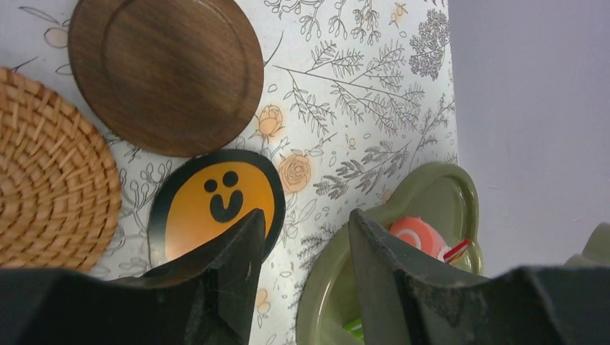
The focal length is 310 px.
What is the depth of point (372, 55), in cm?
23.6
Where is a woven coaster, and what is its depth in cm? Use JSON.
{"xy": [60, 183], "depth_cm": 13.3}
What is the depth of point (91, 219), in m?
0.143
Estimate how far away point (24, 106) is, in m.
0.122
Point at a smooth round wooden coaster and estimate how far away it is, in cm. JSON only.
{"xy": [166, 57], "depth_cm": 14.8}
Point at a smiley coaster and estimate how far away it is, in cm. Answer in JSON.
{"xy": [225, 183], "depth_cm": 18.1}
